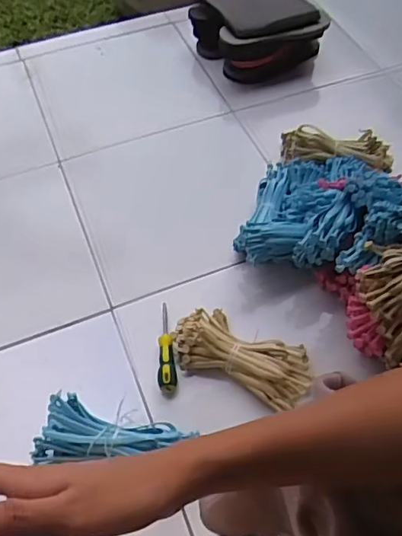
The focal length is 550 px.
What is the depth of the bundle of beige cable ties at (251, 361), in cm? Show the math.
Opposite edges: (175, 326), (310, 386)
Actual size: about 23.0 cm
Apparent size = sqrt((310 - 175)^2 + (386 - 326)^2) = 148 px
Depth = focal length * actual size / apparent size = 550 * 23.0 / 148 = 85.5 cm
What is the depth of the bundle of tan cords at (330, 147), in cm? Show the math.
Opposite edges: (281, 140), (389, 152)
Actual size: about 21.9 cm
Apparent size = sqrt((389 - 281)^2 + (152 - 140)^2) = 109 px
Depth = focal length * actual size / apparent size = 550 * 21.9 / 109 = 110.5 cm
